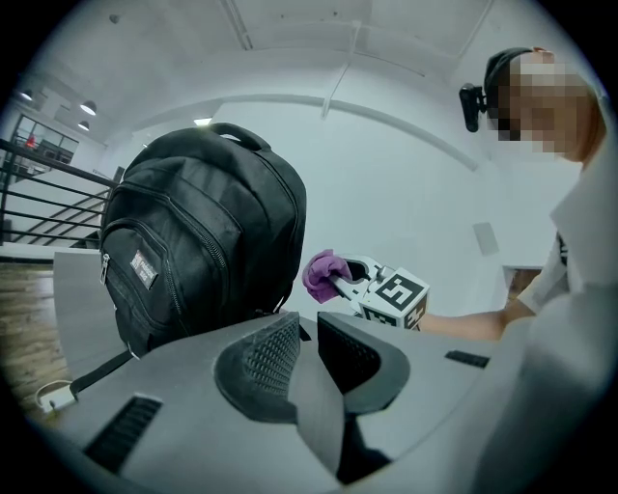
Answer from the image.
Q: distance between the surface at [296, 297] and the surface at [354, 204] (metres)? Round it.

0.60 metres

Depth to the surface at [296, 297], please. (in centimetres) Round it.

75 centimetres

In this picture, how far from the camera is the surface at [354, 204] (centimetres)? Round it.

77 centimetres

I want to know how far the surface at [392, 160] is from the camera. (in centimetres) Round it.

76 centimetres

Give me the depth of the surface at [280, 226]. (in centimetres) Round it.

15 centimetres

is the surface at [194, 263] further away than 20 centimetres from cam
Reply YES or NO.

NO

